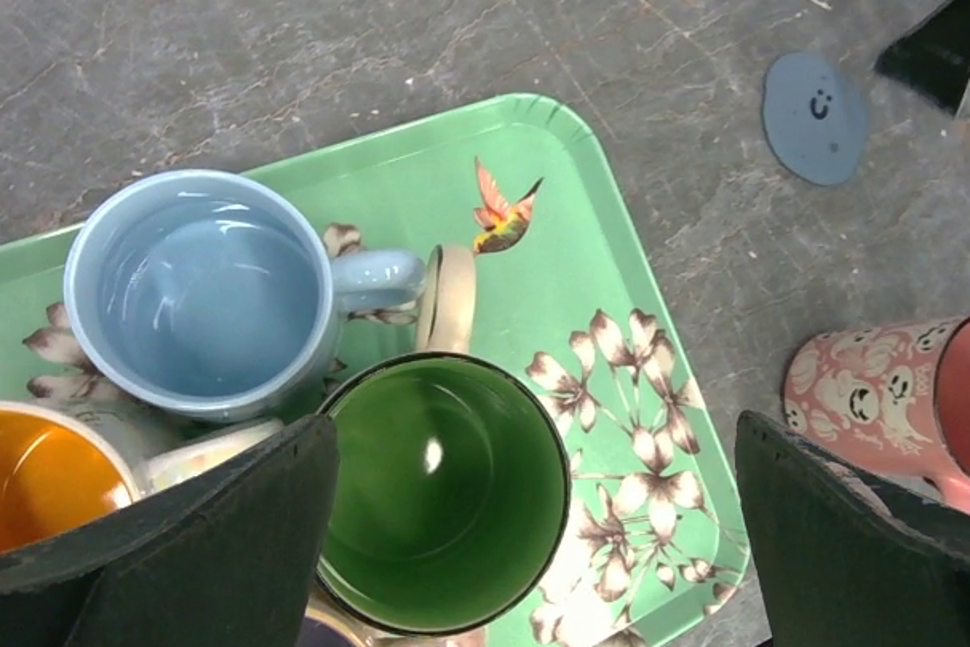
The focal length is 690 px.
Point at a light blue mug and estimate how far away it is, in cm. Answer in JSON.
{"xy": [213, 297], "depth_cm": 32.8}
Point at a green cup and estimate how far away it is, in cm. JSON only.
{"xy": [448, 521], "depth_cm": 34.3}
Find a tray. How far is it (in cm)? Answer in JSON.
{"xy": [574, 331], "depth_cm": 38.7}
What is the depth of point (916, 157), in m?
0.481
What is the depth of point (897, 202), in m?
0.472
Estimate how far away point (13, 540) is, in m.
0.287
